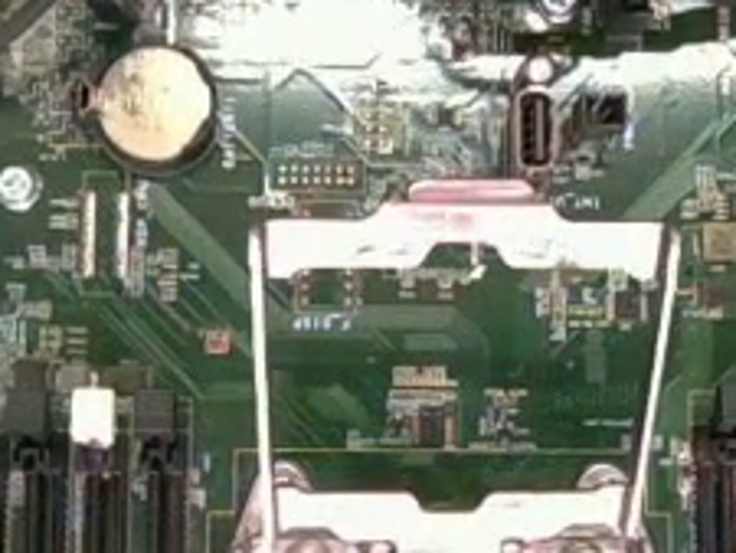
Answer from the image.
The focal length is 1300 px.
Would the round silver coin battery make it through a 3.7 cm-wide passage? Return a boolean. true
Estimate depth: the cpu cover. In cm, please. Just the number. 23
